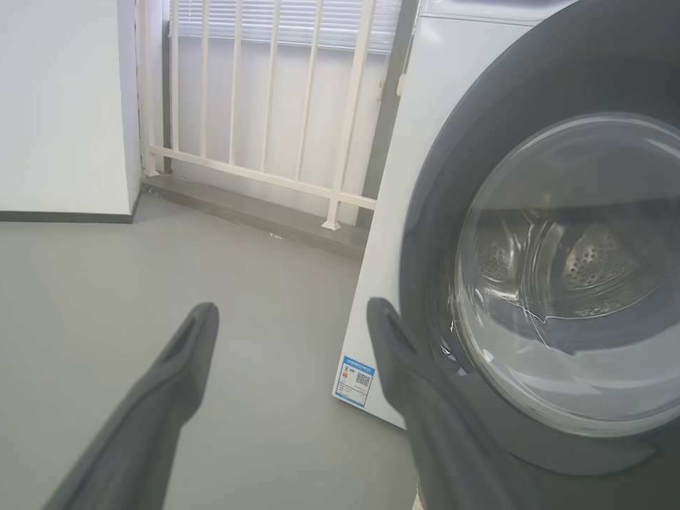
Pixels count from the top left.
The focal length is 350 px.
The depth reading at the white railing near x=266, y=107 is 1.60 metres.
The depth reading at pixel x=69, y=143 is 1.30 metres.
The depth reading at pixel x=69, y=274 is 1.05 metres.
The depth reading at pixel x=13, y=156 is 1.24 metres.
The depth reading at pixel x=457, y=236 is 0.56 metres.
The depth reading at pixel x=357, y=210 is 1.68 metres.
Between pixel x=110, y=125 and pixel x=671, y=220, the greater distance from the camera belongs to pixel x=110, y=125.
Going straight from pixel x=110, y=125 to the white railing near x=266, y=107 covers 0.67 metres.
